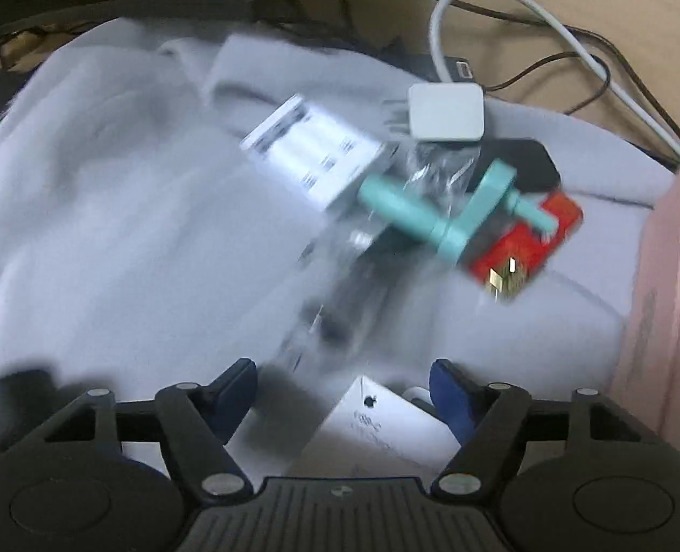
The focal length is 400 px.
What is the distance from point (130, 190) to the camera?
0.235 m

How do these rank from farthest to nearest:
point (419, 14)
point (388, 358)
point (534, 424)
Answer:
point (419, 14) → point (388, 358) → point (534, 424)

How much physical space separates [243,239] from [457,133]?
13.5 centimetres

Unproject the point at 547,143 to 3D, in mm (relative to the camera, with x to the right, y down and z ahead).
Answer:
(130, -83, 220)

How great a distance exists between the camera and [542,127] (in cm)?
21.9

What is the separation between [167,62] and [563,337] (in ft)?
1.069

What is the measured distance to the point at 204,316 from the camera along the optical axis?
0.186m

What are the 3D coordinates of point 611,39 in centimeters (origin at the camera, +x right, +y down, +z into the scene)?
(19.6, -17.0, 20.4)

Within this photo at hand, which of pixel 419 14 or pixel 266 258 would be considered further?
pixel 419 14

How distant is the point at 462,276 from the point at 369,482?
0.487 ft

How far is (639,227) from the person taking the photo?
199mm

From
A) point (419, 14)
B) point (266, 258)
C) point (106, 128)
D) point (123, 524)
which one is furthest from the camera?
point (419, 14)

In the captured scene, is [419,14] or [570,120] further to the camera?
[419,14]

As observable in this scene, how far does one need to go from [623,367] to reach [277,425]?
152 millimetres

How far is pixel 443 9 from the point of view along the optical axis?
0.216m

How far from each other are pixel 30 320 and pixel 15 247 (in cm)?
6.2

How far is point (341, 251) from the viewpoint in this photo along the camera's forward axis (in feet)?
0.635

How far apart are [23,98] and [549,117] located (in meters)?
0.399

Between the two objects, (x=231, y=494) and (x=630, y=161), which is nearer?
(x=231, y=494)

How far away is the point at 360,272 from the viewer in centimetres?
16.8

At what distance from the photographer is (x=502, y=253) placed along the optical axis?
18.4 centimetres

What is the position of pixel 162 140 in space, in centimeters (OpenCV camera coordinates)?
(-12.8, -9.7, 25.9)

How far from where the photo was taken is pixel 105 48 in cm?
25.1
